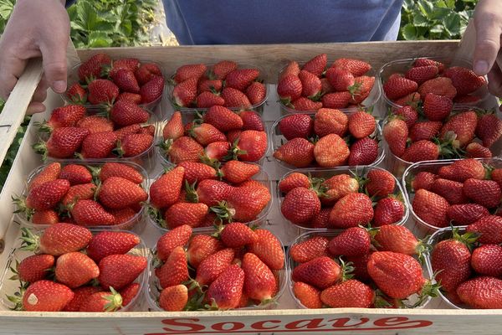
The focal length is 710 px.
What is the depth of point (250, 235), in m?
0.566
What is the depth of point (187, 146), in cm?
63.6
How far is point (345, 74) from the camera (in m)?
0.685
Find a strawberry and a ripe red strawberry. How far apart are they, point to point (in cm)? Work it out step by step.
Strawberry: pixel (57, 239), depth: about 56.5 cm
Ripe red strawberry: pixel (452, 260), depth: about 55.7 cm
Offset in the image plane: about 31.3 cm
Depth offset = 56.5 - 55.7 = 0.8 cm
Straight-line distance = sqrt(offset in the image plane^2 + depth offset^2) = sqrt(31.3^2 + 0.8^2) = 31.3 cm
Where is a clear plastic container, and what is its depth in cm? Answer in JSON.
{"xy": [331, 235], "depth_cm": 58.6}
